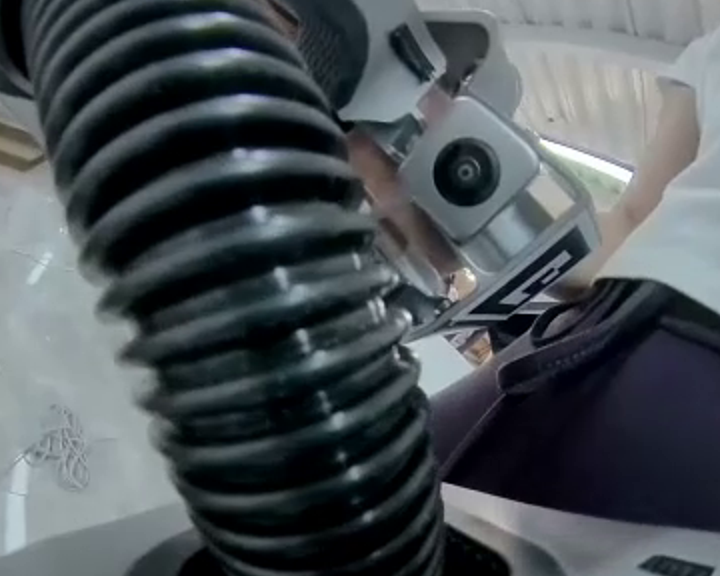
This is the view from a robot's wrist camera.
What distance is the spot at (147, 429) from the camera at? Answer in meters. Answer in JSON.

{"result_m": 0.750}

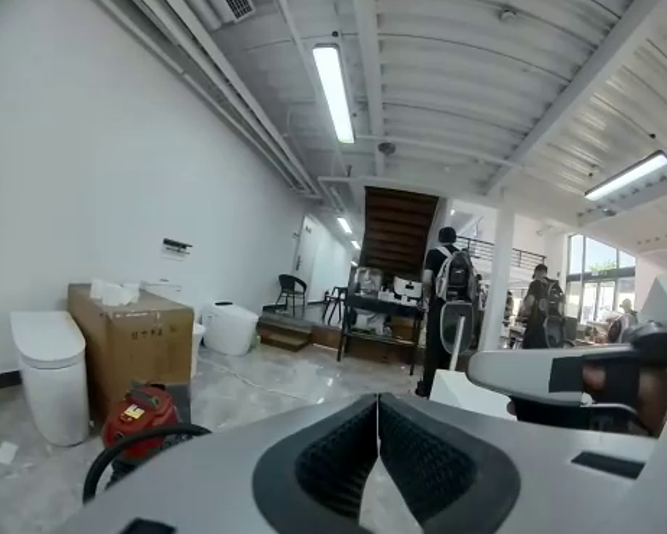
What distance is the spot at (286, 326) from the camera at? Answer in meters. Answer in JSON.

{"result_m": 3.158}

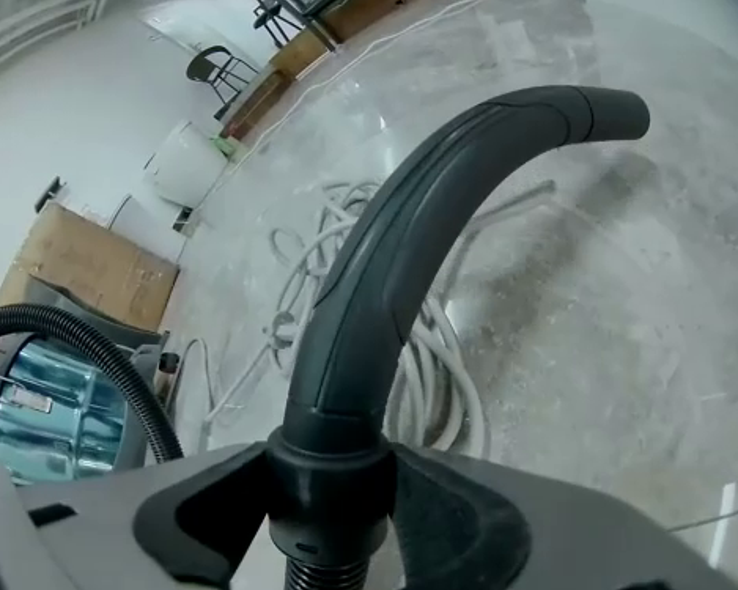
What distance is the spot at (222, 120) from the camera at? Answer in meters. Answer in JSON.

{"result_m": 2.090}

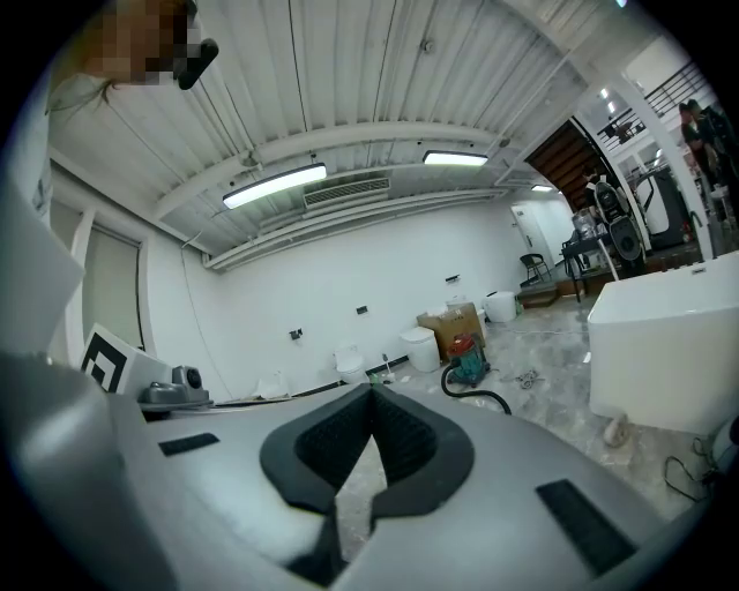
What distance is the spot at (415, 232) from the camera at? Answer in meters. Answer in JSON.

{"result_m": 3.105}

